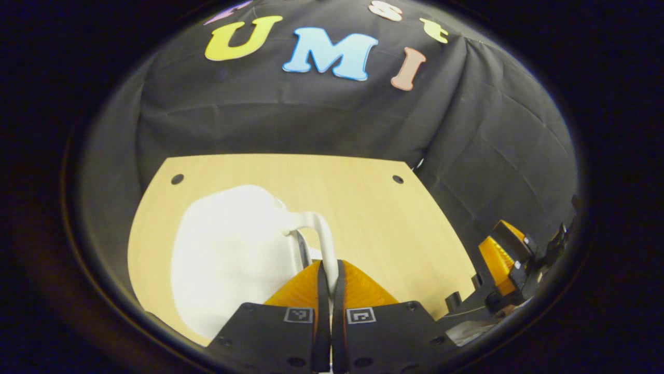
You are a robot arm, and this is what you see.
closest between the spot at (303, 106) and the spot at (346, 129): The spot at (303, 106).
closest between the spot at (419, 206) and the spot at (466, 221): The spot at (419, 206).
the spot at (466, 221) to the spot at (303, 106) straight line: 133.3 cm.
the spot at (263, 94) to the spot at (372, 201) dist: 72.9 cm.
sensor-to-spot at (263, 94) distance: 61.0 cm.
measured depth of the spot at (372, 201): 59.2 cm.
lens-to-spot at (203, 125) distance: 62.1 cm.
